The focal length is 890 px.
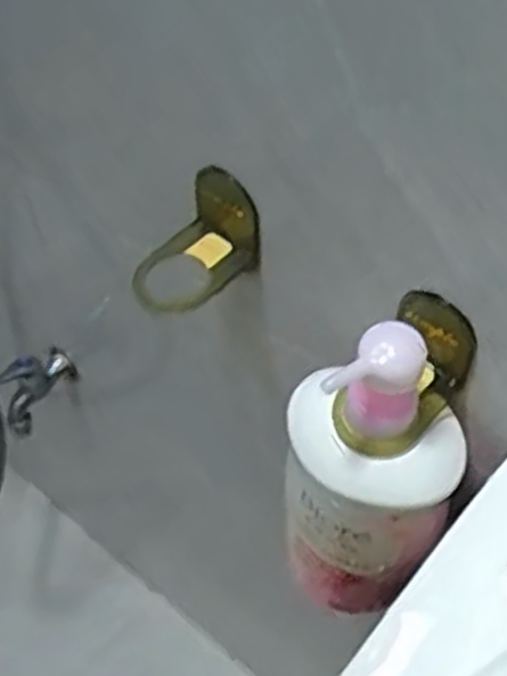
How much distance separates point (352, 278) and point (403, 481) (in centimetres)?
11.4

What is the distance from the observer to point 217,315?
23.80 inches

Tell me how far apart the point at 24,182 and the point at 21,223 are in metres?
0.053

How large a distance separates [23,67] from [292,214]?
293mm

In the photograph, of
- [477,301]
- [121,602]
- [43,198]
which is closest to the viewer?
[477,301]

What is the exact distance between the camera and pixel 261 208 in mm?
500

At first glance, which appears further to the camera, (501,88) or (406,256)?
(406,256)

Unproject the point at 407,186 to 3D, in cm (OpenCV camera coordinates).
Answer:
(6.8, -6.8, 39.1)

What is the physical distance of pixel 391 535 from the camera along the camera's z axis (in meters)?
0.484

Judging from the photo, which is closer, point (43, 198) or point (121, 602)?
point (43, 198)

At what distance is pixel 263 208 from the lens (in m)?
0.496

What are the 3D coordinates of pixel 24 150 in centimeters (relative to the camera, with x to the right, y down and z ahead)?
(-18.6, -15.4, 75.6)

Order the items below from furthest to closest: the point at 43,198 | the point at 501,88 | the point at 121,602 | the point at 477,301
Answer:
1. the point at 121,602
2. the point at 43,198
3. the point at 477,301
4. the point at 501,88

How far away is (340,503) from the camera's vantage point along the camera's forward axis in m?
0.464

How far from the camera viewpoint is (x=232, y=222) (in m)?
0.546

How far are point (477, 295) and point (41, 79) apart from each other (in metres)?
0.411

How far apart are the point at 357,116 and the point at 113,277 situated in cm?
52.8

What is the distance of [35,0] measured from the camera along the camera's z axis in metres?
0.609

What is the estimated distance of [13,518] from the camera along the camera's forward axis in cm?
150.3

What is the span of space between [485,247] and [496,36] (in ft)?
0.335

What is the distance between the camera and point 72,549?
145.0cm

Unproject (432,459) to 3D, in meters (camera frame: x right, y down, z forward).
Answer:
(0.092, 0.062, 0.451)
